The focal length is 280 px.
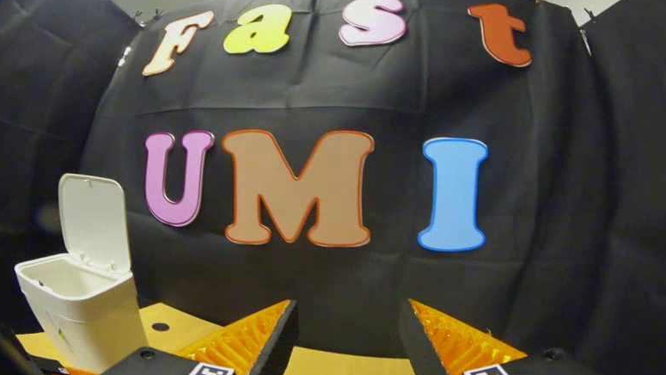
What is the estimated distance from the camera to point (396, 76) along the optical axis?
647 mm

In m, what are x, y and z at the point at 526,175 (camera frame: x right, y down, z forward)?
(0.448, -0.038, 0.547)

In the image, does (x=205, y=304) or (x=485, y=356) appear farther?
(x=205, y=304)

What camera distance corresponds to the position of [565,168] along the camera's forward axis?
0.53 m

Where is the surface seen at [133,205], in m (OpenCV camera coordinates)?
(-0.632, 0.051, 0.726)

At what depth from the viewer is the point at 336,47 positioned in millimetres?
703

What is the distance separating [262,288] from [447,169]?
53.2 cm

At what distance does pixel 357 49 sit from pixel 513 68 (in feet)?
1.46

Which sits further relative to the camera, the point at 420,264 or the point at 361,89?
the point at 361,89

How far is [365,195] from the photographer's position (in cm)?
60.6

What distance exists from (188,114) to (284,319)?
2.611 ft

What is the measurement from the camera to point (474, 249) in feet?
1.79

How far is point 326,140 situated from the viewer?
2.074ft

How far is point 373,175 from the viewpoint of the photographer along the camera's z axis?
2.001 ft

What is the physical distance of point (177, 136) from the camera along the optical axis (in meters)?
0.72

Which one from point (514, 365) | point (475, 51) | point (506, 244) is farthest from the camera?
point (475, 51)

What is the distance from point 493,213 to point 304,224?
423 millimetres
